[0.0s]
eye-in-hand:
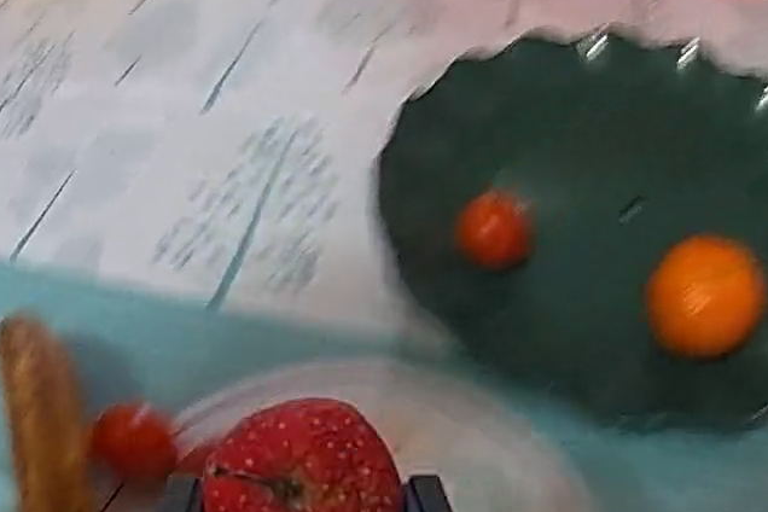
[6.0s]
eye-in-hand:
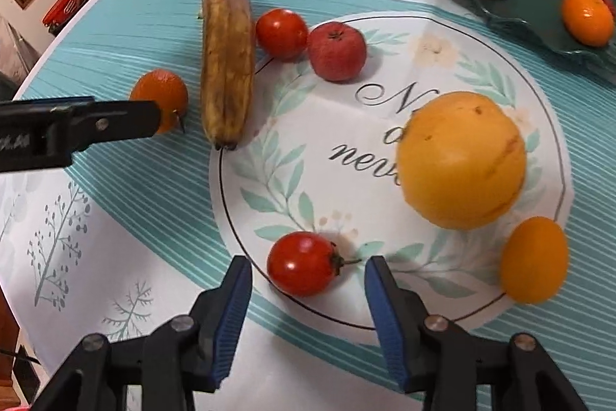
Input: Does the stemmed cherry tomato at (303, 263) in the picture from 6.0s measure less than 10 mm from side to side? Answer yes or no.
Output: No
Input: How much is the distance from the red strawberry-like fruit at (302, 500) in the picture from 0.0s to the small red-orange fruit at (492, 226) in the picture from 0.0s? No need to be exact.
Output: 221 mm
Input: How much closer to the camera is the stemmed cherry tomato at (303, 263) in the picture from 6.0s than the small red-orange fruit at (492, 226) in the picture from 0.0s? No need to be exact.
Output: 182 mm
